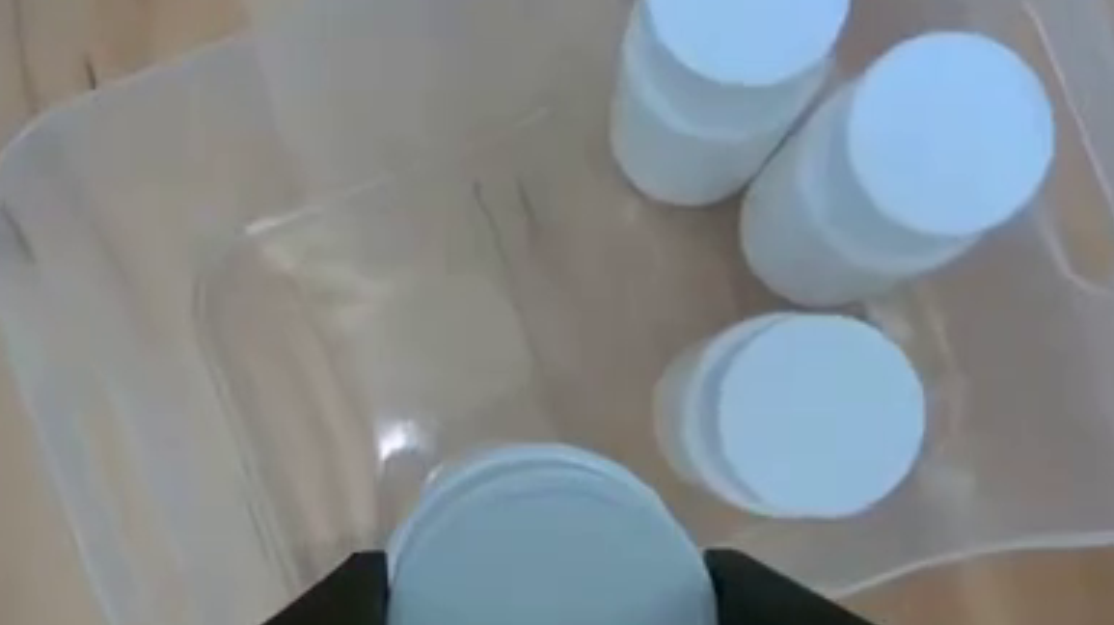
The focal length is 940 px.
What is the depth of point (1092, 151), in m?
0.228
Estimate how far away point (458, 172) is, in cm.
24.1
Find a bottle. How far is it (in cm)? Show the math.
Location: (745, 1)
Opposite edges: (629, 20), (822, 82)
Size in the image = √((822 - 629)² + (82 - 20)²) = 203 px
Actual size ≈ 3.6 cm
Distance from the camera = focal length × actual size / size in the image = 940 × 3.6 / 203 = 16.7 cm
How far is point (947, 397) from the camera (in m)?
0.231
